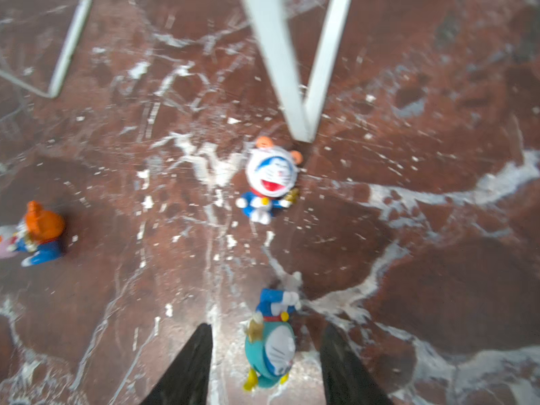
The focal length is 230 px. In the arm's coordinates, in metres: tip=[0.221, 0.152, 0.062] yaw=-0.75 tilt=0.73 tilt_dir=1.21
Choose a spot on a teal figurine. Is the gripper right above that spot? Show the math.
Teal figurine: at (270, 350)
Spot straight below the gripper: (284, 308)
Gap right in the image ≈ -0.003 m
Gap up in the image ≈ -0.015 m
Image right, in the arm's axes = (cos(yaw), sin(yaw)) = (cos(-0.75), sin(-0.75)) = (0.732, -0.682)
Image up, in the arm's axes = (-sin(yaw), cos(yaw)) = (0.682, 0.732)
Move = gap right × image right + gap up × image up = -0.003 × (0.732, -0.682) + (-0.015) × (0.682, 0.732) = (-0.012, -0.009) m
Goal = tip + move = (0.221, 0.152) + (-0.012, -0.009) = (0.209, 0.143) m
Length of the move = √((-0.012)² + (-0.009)²) = 0.015 m
Lined up (within 0.02 m)? 0.015 < 0.02, so yes
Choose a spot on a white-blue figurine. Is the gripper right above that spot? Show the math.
White-blue figurine: at (271, 176)
Spot straight below the gripper: (284, 308)
Gap right in the image ≈ -0.001 m
Gap up in the image ≈ 0.071 m
Image right, in the arm's axes = (cos(yaw), sin(yaw)) = (cos(-0.75), sin(-0.75)) = (0.732, -0.682)
Image up, in the arm's axes = (-sin(yaw), cos(yaw)) = (0.682, 0.732)
Move = gap right × image right + gap up × image up = -0.001 × (0.732, -0.682) + 0.071 × (0.682, 0.732) = (0.048, 0.053) m
Goal = tip + move = (0.221, 0.152) + (0.048, 0.053) = (0.269, 0.205) m
Length of the move = √(0.048² + 0.053²) = 0.072 m
Lined up (within 0.02 m)? 0.072 ≥ 0.02, so no
